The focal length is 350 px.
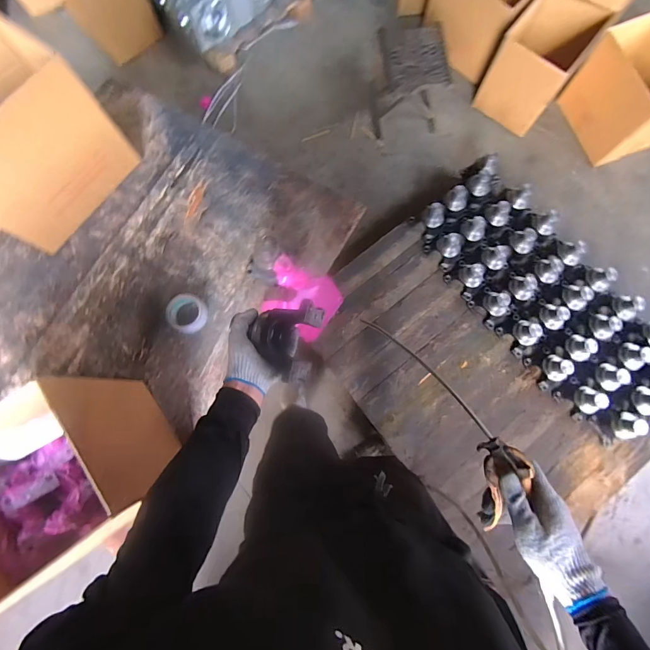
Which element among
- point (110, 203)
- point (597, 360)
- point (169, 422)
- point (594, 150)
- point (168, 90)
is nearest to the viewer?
point (169, 422)

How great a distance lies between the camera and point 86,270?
3.333 ft

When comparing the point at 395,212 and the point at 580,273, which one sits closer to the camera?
the point at 580,273

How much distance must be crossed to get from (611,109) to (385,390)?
138.2 centimetres

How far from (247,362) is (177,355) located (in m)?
0.499

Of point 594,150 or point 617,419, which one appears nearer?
point 617,419

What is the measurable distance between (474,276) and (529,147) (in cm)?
75.8

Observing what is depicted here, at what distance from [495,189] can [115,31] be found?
5.743 ft

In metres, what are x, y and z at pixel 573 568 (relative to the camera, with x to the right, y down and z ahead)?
(0.258, 0.253, 0.368)

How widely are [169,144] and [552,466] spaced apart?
161.8 cm

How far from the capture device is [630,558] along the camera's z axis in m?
1.186

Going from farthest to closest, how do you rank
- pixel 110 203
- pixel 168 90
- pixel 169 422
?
1. pixel 168 90
2. pixel 110 203
3. pixel 169 422

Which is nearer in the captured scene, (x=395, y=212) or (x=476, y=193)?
(x=476, y=193)

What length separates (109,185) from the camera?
103.4 centimetres

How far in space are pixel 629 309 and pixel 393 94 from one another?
3.905 feet

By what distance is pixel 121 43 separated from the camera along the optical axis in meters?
1.563

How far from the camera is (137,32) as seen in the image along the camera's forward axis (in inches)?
61.38

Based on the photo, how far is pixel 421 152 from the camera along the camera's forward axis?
154.0cm

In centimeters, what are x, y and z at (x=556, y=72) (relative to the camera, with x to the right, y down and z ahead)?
(88.0, -95.8, 132.4)

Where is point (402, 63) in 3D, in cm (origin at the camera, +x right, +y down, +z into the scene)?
(31.3, -105.3, 140.7)

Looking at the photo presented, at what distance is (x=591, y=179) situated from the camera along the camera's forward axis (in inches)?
59.39

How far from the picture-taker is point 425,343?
1.298m

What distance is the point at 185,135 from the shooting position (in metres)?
1.072
